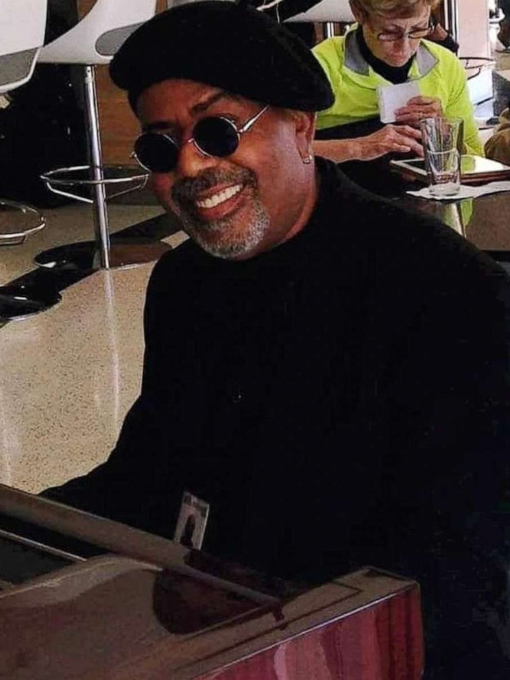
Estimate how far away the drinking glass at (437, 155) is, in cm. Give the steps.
Endpoints: (440, 117), (440, 186)
Real size ~ 12.1 cm
Apparent size = 186 - 117 = 69 px
Focal length ~ 1400 px
Depth = focal length * real size / apparent size = 1400 * 12.1 / 69 = 245.5 cm
